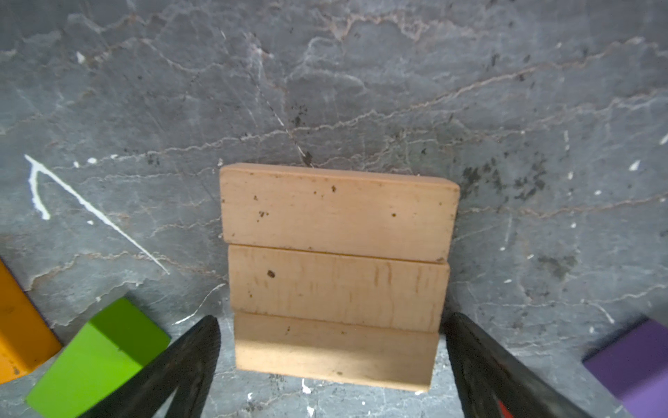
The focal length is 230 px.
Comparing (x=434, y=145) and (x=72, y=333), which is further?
(x=72, y=333)

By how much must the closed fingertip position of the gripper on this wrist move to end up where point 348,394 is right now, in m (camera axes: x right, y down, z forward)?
(0.008, 0.035, 0.015)

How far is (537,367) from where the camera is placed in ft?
0.323

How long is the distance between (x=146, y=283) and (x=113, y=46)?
8.8cm

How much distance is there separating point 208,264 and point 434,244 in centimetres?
8.9

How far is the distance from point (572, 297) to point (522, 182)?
1.95 inches

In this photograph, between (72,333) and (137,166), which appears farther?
(72,333)

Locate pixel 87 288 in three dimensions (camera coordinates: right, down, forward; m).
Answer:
(-0.112, 0.039, 0.106)

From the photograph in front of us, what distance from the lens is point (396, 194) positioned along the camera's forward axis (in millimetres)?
72

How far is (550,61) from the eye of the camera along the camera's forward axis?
0.074m

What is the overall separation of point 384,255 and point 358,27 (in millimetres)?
69

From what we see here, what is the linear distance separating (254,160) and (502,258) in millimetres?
100

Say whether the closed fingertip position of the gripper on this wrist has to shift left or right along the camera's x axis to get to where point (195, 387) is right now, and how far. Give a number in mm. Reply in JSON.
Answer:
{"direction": "left", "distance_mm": 48}

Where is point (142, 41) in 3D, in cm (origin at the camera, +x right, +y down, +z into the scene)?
(-6.6, -5.1, 8.1)

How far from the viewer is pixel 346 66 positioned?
78mm

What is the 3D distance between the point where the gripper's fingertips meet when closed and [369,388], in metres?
0.038

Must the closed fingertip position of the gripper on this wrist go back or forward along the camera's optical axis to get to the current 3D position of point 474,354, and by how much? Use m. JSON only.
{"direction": "back", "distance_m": 0.017}

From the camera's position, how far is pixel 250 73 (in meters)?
0.081

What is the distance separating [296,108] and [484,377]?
3.99 inches

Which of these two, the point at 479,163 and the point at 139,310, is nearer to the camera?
the point at 479,163

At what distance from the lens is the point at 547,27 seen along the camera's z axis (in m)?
0.072

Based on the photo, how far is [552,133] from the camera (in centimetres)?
7.8

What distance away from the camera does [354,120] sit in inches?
3.21

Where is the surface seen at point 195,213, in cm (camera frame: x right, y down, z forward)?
(-5.5, 0.6, 9.3)

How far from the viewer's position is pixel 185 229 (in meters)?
0.095
